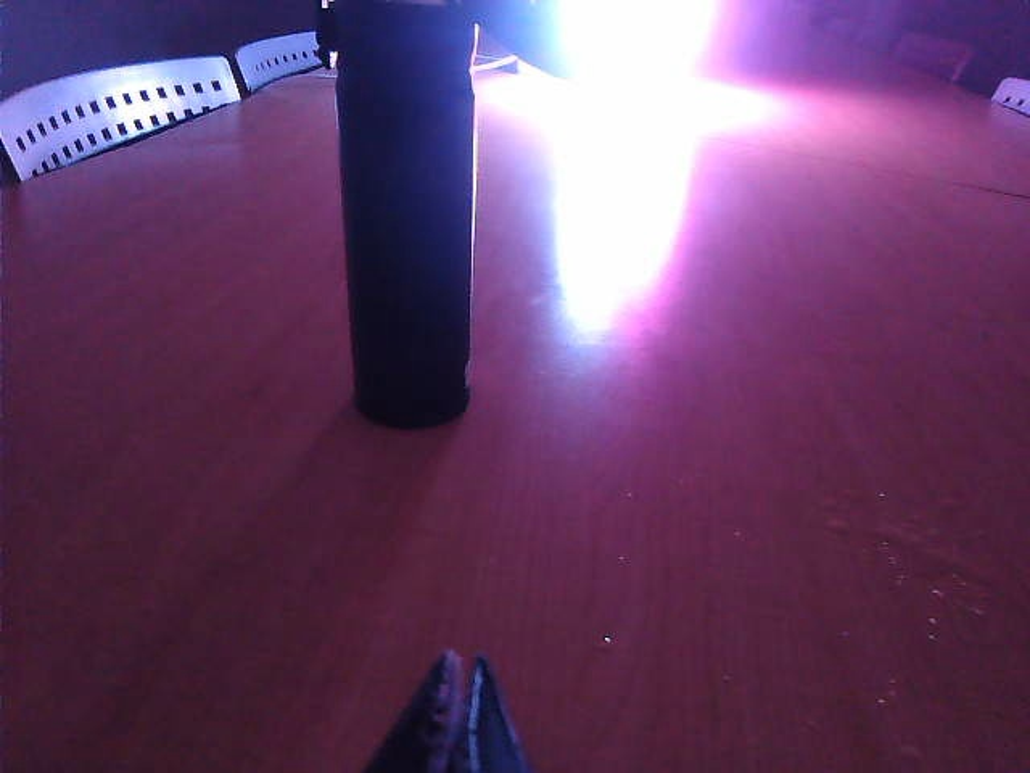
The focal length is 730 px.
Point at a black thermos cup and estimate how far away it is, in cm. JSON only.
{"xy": [406, 103], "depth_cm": 29.6}
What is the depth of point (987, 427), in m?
0.380
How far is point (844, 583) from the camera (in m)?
0.283
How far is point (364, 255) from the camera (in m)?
0.332
